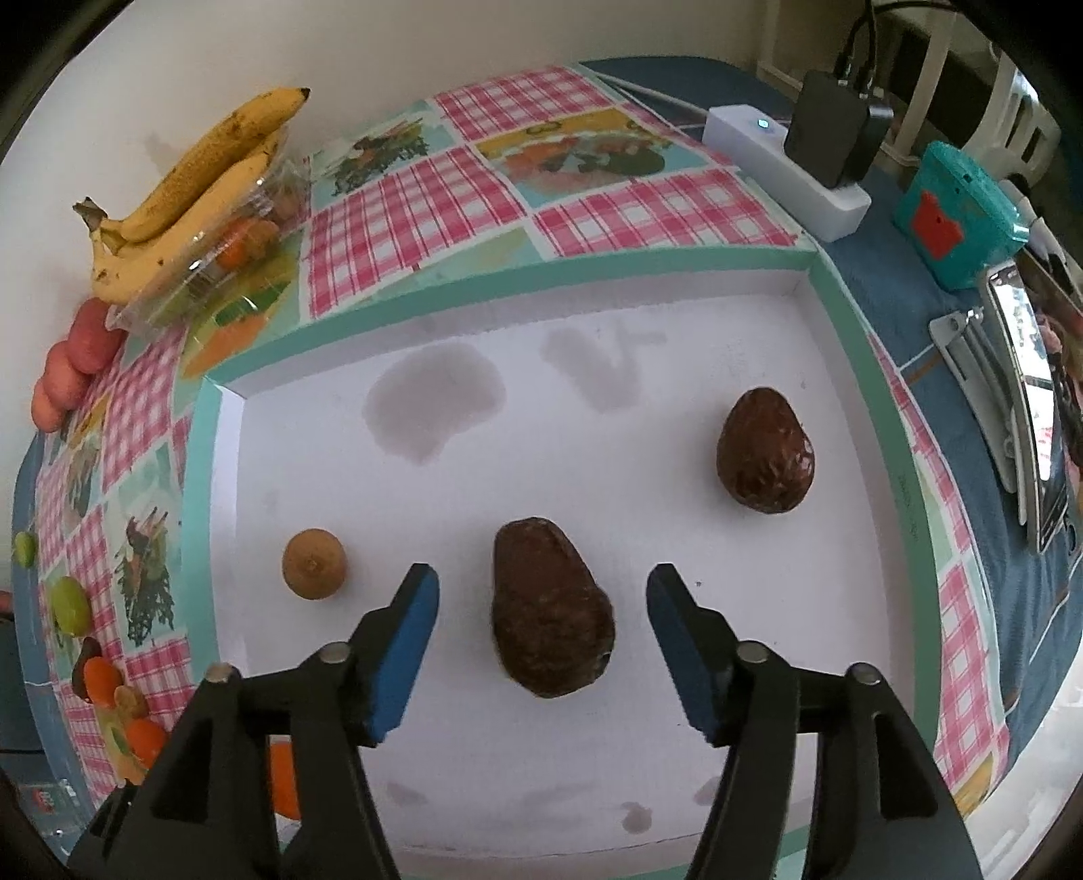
By true physical size, the smaller of the dark brown wrinkled avocado and the small round tan fruit at (315, 564) is the small round tan fruit.
If the small round tan fruit at (315, 564) were picked up and set down at the dark brown wrinkled avocado, it would have traveled across the image to the right.
